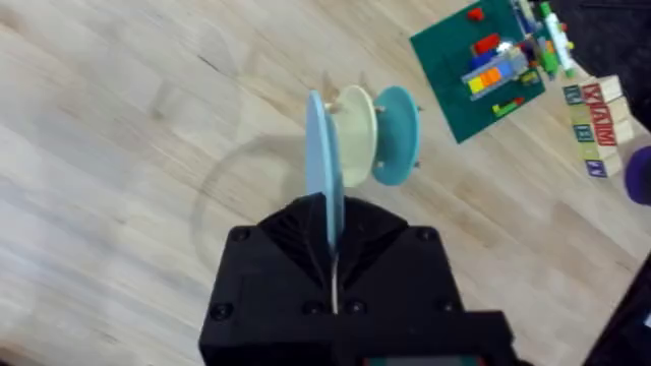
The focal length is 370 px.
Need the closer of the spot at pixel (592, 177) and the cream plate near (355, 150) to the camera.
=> cream plate near (355, 150)
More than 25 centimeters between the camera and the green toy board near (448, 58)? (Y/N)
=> Y.
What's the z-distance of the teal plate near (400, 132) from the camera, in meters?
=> 0.408
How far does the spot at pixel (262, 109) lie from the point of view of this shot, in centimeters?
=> 45.9
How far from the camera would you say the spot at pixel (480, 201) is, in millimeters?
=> 540
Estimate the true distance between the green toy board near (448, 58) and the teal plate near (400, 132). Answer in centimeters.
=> 16.9
